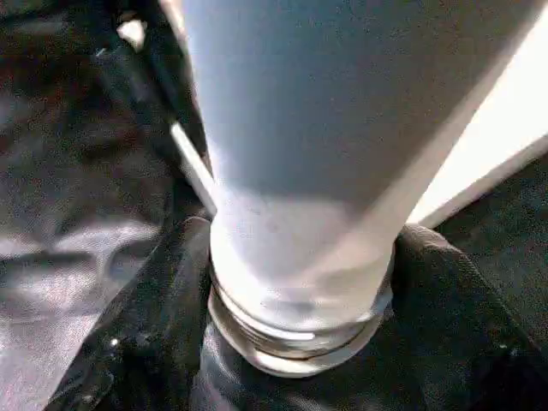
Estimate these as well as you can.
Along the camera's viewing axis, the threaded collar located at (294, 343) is 93 millimeters out.
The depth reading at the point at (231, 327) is 98 millimeters.
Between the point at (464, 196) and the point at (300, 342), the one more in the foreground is the point at (300, 342).
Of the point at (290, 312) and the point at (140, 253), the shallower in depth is the point at (290, 312).
